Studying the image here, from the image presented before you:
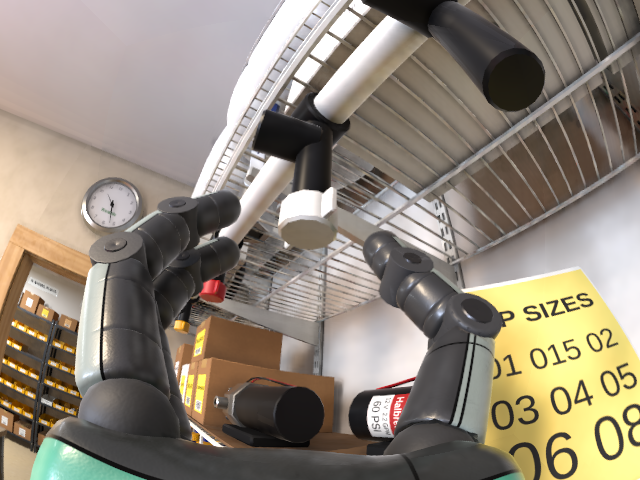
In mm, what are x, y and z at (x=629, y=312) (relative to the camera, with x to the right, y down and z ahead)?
(378, 89, 194)

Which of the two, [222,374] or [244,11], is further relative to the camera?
[244,11]

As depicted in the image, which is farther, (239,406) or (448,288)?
(239,406)

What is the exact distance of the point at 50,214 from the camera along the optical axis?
927 millimetres

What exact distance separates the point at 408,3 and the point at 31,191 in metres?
1.664

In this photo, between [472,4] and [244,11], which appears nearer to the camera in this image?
[472,4]

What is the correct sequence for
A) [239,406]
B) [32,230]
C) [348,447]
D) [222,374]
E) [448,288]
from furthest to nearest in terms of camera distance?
[32,230], [222,374], [239,406], [348,447], [448,288]

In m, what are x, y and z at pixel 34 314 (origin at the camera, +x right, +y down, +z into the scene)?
(-3.918, 1.022, 2.439)

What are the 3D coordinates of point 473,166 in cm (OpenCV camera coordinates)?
(17.3, -8.3, 28.4)

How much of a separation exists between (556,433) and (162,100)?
4.577ft

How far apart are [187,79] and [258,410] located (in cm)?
114.6

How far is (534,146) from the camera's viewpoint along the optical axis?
1.266 feet

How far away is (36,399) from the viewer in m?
1.977

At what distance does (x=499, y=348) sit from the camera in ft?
0.429

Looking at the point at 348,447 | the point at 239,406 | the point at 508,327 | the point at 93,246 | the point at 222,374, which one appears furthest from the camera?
the point at 222,374

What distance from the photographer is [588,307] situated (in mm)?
121

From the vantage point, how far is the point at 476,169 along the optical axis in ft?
0.941

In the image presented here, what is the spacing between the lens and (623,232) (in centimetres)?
22.5

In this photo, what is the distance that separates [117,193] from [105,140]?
0.319 m

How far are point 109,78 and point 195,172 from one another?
672 millimetres

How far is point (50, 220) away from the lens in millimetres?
919

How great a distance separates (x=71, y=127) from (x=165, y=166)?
2.074ft

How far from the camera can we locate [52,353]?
102.28 inches
